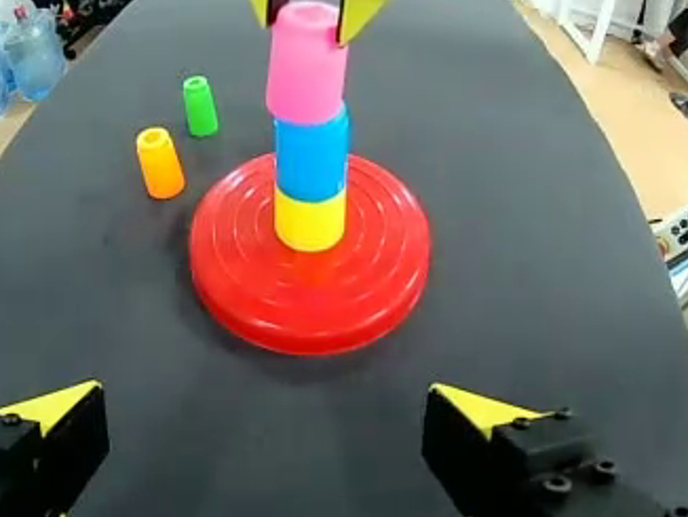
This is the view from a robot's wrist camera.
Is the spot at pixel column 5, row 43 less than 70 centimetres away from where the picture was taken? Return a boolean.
false
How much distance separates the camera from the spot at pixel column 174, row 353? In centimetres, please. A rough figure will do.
about 26 centimetres
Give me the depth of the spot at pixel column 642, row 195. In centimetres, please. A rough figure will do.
about 135 centimetres
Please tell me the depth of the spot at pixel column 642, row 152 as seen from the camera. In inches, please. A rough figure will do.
about 60 inches
